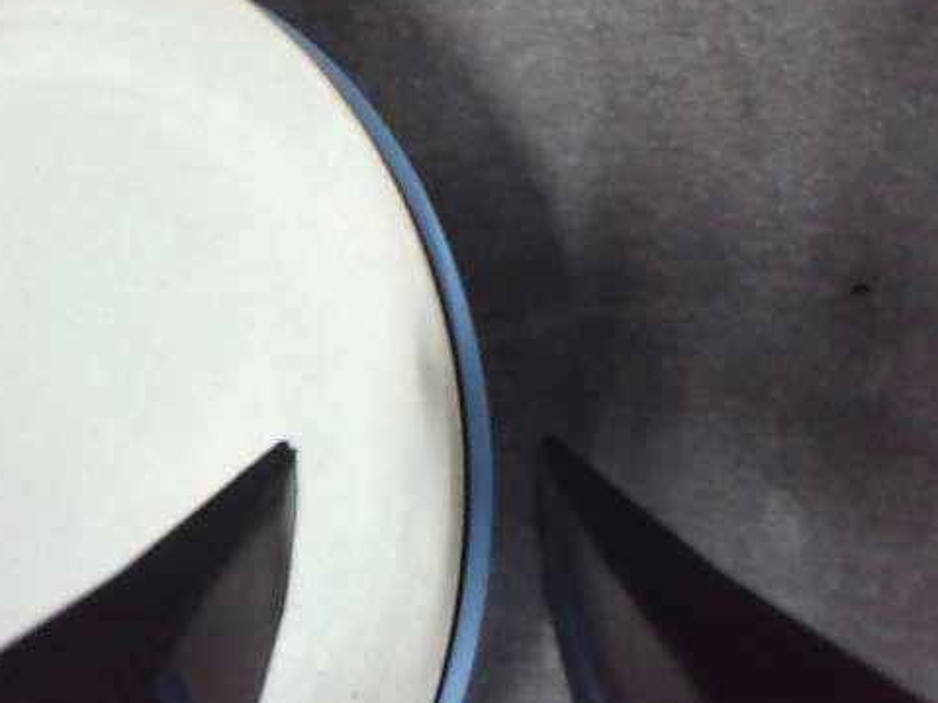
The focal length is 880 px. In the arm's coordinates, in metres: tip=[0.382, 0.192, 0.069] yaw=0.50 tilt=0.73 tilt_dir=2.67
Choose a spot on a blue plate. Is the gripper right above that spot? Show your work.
Blue plate: pixel (478, 437)
Where the gripper would land: (446, 469)
Error right in the picture ~ 0.005 m
Error up in the picture ~ 0.005 m
Picture right, in the arm's axes = (cos(yaw), sin(yaw)) = (cos(0.50), sin(0.50)) = (0.878, 0.479)
Picture up, in the arm's axes = (-sin(yaw), cos(yaw)) = (-0.479, 0.878)
Move = error right * picture right + error up * picture up = 0.005 * (0.878, 0.479) + 0.005 * (-0.479, 0.878) = (0.002, 0.007) m
Target = tip + move = (0.382, 0.192) + (0.002, 0.007) = (0.384, 0.199) m
Distance to move = sqrt(0.002**2 + 0.007**2) = 0.007 m
Lined up (within 0.02 m)? 0.007 < 0.02, so yes
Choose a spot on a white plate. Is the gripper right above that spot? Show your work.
White plate: pixel (65, 322)
Where the gripper would land: (446, 469)
Error right in the picture ~ -0.090 m
Error up in the picture ~ 0.029 m
Picture right, in the arm's axes = (cos(yaw), sin(yaw)) = (cos(0.50), sin(0.50)) = (0.878, 0.479)
Picture up, in the arm's axes = (-sin(yaw), cos(yaw)) = (-0.479, 0.878)
Move = error right * picture right + error up * picture up = -0.090 * (0.878, 0.479) + 0.029 * (-0.479, 0.878) = (-0.093, -0.018) m
Target = tip + move = (0.382, 0.192) + (-0.093, -0.018) = (0.289, 0.174) m
Distance to move = sqrt((-0.093)**2 + (-0.018)**2) = 0.095 m
Lined up (within 0.02 m)? 0.095 >= 0.02, so no
